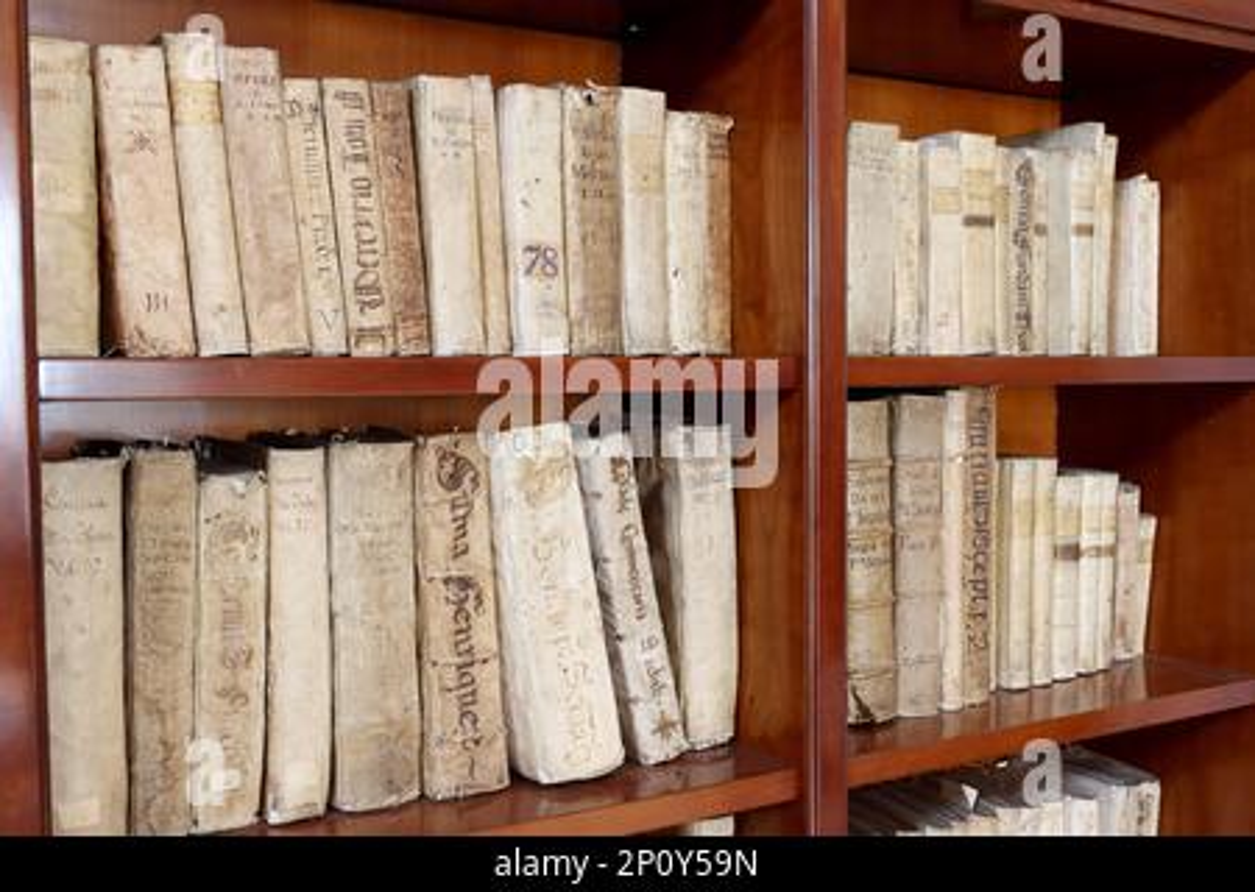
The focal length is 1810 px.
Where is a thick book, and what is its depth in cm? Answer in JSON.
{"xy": [160, 634], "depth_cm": 146.1}
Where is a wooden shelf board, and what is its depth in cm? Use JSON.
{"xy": [380, 374], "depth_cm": 147.6}
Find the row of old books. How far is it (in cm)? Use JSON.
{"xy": [366, 213], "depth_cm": 153.2}
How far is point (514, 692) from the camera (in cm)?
159.5
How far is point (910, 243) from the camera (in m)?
1.773
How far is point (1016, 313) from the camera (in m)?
1.857
